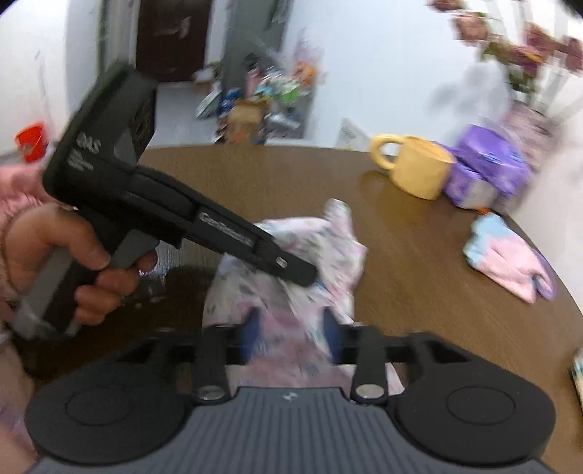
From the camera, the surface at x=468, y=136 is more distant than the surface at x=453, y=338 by fourteen centimetres.
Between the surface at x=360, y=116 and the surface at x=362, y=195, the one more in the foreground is the surface at x=362, y=195.
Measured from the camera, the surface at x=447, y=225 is thirty-seven centimetres away.
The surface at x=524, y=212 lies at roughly forty-six centimetres from the camera.
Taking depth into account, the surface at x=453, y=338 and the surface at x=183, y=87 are four hundred nineteen centimetres apart.
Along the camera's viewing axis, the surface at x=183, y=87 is three hundred twenty-one centimetres out.
